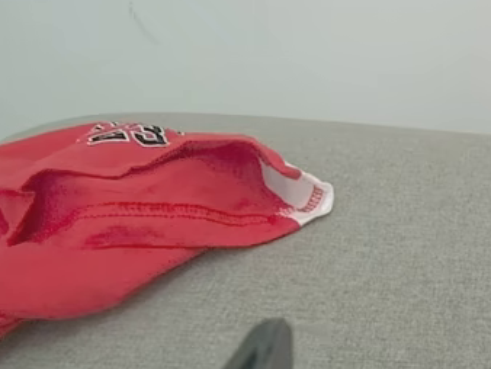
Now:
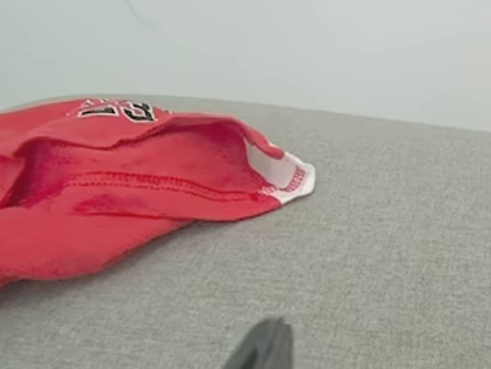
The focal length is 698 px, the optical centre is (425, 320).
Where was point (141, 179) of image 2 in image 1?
[154, 208]
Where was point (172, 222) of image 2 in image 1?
[187, 252]
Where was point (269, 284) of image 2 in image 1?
[291, 313]
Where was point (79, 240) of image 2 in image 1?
[92, 275]
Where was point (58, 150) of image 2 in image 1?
[68, 181]
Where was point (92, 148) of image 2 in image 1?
[102, 178]
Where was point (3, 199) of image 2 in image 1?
[13, 235]
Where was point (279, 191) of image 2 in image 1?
[297, 212]
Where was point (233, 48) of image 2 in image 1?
[243, 60]
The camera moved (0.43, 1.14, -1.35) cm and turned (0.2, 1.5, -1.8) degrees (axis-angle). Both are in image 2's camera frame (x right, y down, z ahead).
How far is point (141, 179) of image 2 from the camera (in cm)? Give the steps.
Match in image 1: (154, 208)
Lens distortion: small
With the camera's turn undone = (154, 208) rotated by (-0.2, -1.5, 1.8) degrees = (137, 201)
Shift in y = 201 − 179 = 22 px
Pixels from centre = 201 − 320 = -119 px
Depth = (focal length × move down − pixels from centre × move ahead) ÷ shift = (698 × 1.14 − (-119) × (-1.35)) ÷ 22 = (795.72 − 160.65) ÷ 22 = 635.07 ÷ 22 = 28.9 cm
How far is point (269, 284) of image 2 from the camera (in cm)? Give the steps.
Match in image 1: (291, 313)
Lens distortion: small
With the camera's turn undone = (291, 313) rotated by (-0.2, -1.5, 1.8) degrees = (272, 311)
Shift in y = 311 − 284 = 27 px
Pixels from centre = 311 − 320 = -9 px
Depth = (focal length × move down − pixels from centre × move ahead) ÷ shift = (698 × 1.14 − (-9) × (-1.35)) ÷ 27 = (795.72 − 12.15) ÷ 27 = 783.57 ÷ 27 = 29.0 cm
